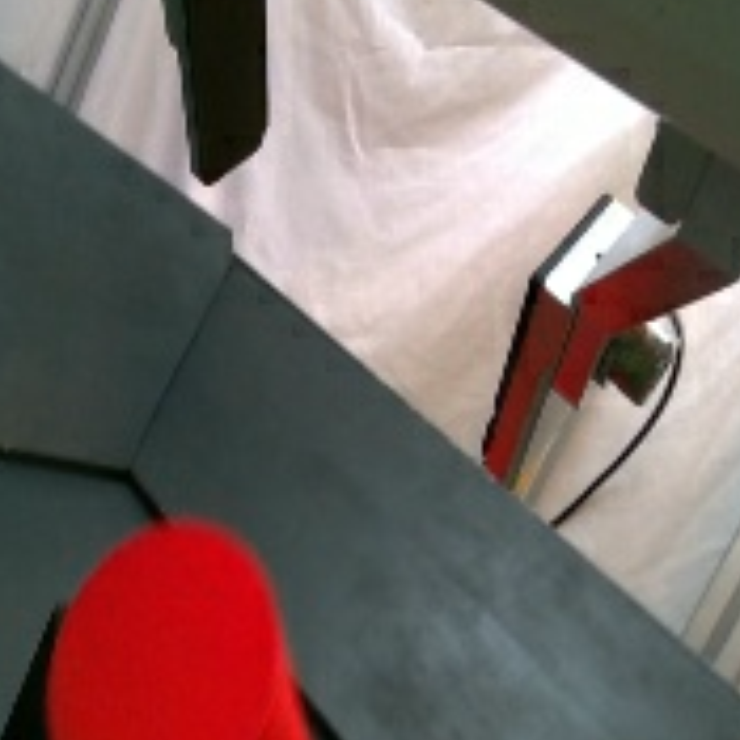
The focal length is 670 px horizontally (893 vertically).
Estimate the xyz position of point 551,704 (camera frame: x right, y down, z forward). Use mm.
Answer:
(111, 154, 410)

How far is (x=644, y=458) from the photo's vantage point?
57.2 cm

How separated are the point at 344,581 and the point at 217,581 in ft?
1.028

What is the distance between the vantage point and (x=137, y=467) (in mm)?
493

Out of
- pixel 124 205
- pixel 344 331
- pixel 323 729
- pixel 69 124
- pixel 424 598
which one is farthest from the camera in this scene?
pixel 344 331

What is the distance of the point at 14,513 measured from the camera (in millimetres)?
367

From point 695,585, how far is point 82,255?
511 mm

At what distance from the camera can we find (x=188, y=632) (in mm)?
138

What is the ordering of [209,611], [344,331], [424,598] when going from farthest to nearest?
[344,331], [424,598], [209,611]

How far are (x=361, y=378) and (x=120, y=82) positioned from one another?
1.923 feet

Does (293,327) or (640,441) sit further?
(293,327)

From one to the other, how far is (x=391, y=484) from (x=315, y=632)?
11.2 centimetres

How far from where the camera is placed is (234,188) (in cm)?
81.0

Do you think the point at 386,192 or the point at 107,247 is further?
the point at 386,192

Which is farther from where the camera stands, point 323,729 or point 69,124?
point 69,124

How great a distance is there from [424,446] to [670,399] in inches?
8.49

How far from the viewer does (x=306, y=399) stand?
54.4cm

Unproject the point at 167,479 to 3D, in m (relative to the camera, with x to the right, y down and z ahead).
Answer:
(-0.153, 0.062, 0.487)

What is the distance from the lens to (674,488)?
1.835 ft

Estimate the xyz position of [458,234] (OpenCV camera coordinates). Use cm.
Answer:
(8.7, -10.0, 67.1)

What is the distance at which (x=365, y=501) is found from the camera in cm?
48.9

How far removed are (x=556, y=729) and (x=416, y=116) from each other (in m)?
0.495

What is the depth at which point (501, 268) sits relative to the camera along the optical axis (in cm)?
64.2
